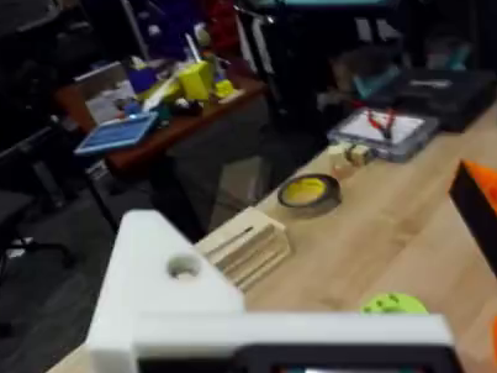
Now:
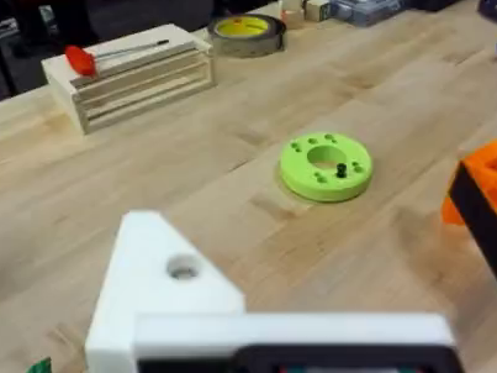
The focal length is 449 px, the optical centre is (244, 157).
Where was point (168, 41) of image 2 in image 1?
[252, 227]
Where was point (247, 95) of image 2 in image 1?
[321, 258]
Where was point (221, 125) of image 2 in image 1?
[307, 293]
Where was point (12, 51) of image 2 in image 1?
[108, 191]
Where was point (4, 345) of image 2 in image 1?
out of view
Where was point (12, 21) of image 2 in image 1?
[102, 162]
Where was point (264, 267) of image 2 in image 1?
out of view
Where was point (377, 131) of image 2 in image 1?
[432, 278]
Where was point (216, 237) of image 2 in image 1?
out of view
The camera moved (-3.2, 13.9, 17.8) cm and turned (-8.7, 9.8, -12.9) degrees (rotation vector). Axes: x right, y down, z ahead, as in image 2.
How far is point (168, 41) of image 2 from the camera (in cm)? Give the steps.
In image 1: (252, 227)
Lens distortion: small
Without the rotation = (252, 227) rotated by (8.7, -9.8, 12.9) degrees = (167, 151)
Disparity in y = 151 - 41 = 110 px
Pixels from centre = 151 - 157 = -6 px
Depth = (focal length * move down - pixels from centre * move ahead) / disparity = (449 * 13.9 - (-6) * 17.8) / 110 = (6241.1 - (-106.8)) / 110 = 6347.9 / 110 = 57.7 cm
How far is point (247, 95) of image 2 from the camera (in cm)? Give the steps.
In image 1: (321, 258)
Lens distortion: small
Without the rotation = (321, 258) rotated by (8.7, -9.8, 12.9) degrees = (227, 193)
Disparity in y = 193 - 95 = 98 px
Pixels from centre = 193 - 157 = 36 px
Depth = (focal length * move down - pixels from centre * move ahead) / disparity = (449 * 13.9 - 36 * 17.8) / 98 = (6241.1 - 640.8) / 98 = 5600.3 / 98 = 57.1 cm
